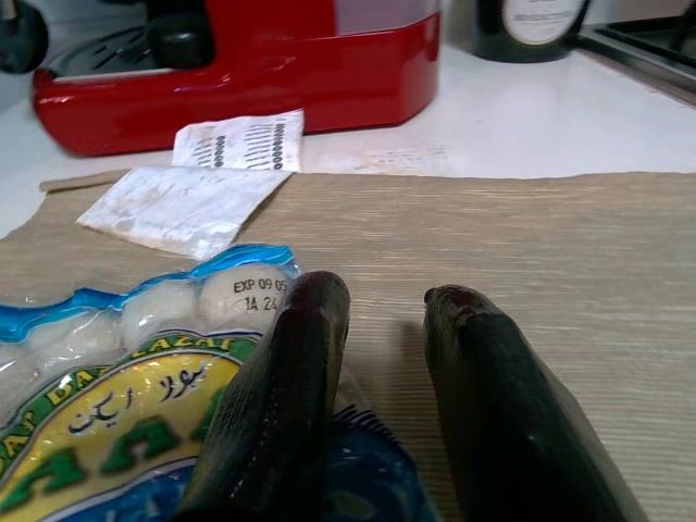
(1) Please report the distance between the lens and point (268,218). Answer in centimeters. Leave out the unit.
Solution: 18.0
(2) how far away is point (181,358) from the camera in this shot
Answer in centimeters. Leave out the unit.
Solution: 9.6
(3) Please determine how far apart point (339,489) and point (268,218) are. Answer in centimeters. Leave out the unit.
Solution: 12.5
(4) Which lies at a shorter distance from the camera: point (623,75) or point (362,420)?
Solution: point (362,420)
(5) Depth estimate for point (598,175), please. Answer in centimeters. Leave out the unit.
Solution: 18.4
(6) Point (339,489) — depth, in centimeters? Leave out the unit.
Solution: 7.2
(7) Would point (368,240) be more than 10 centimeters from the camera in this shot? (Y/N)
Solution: Y
